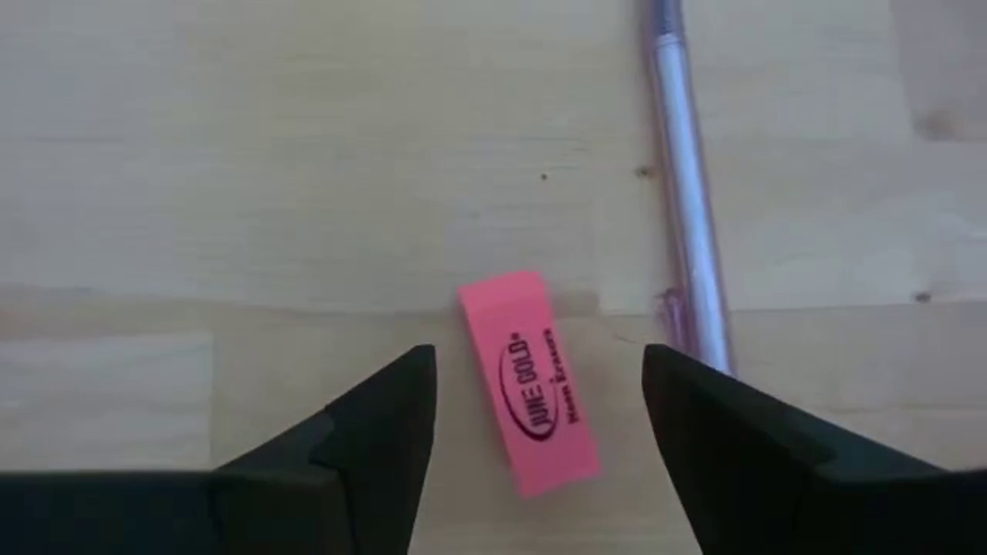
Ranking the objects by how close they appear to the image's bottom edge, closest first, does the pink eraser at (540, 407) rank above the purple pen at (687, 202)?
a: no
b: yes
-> b
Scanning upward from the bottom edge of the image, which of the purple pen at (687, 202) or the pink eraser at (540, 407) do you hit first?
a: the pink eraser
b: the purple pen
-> a
